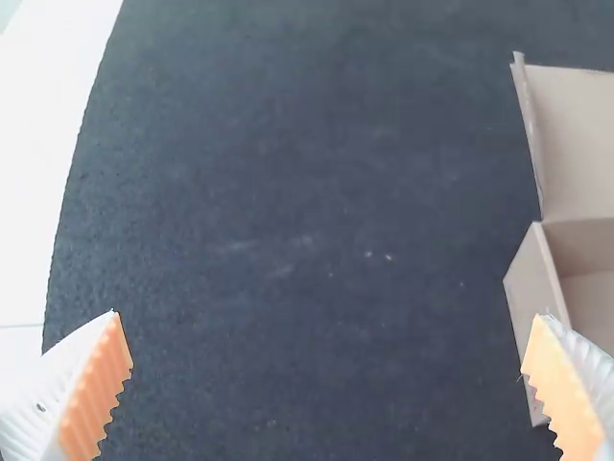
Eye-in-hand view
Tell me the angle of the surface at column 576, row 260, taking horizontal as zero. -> 89°
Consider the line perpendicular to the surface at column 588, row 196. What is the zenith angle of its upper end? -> 20°
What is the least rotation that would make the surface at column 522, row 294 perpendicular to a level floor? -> 0°
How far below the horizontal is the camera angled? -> 57°
